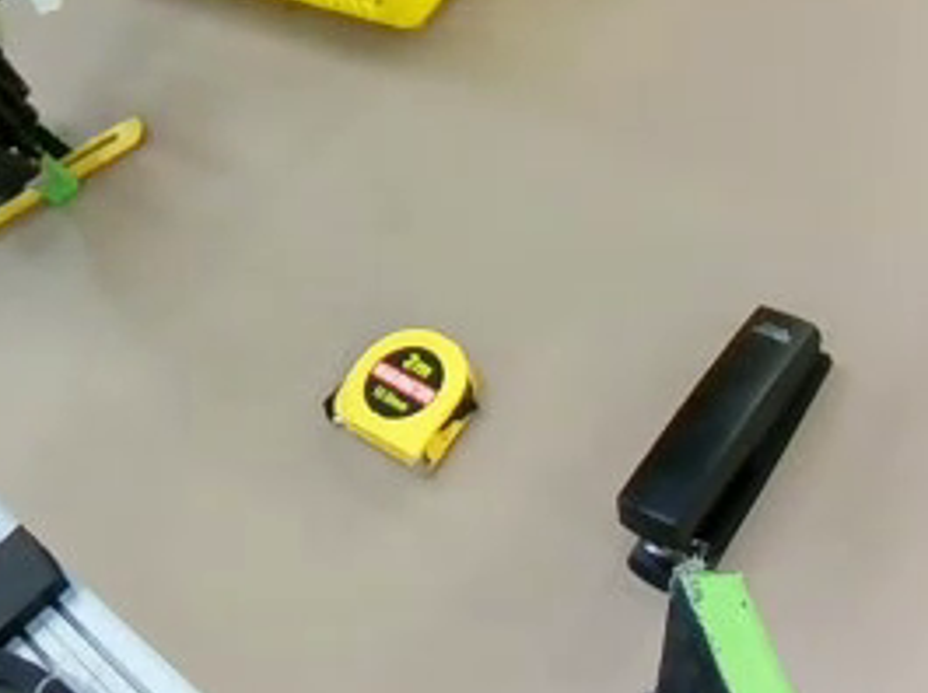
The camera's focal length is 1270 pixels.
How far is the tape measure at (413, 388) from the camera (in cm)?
57.2
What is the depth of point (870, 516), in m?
0.46
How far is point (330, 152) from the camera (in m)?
0.72
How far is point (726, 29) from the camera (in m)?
0.64
